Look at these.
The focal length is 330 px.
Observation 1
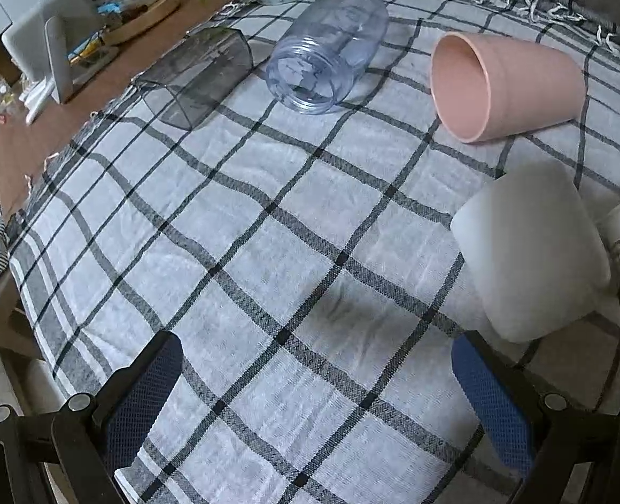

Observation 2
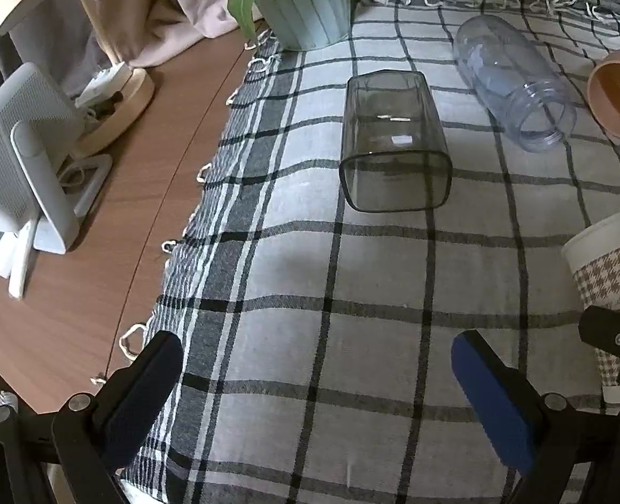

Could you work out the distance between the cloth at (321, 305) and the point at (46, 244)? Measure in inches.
13.6
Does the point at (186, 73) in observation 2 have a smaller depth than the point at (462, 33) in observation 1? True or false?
false
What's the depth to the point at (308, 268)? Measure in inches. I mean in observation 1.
7.1
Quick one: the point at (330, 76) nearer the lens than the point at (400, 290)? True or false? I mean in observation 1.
false
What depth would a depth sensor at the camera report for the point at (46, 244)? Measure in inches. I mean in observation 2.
11.9
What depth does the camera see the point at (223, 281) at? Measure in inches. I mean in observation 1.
7.4
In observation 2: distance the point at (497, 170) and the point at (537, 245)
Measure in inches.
2.5
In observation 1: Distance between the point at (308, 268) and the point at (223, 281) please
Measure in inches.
2.0
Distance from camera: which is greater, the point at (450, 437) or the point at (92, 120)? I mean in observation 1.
point at (92, 120)
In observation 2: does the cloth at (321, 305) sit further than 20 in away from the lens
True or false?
false
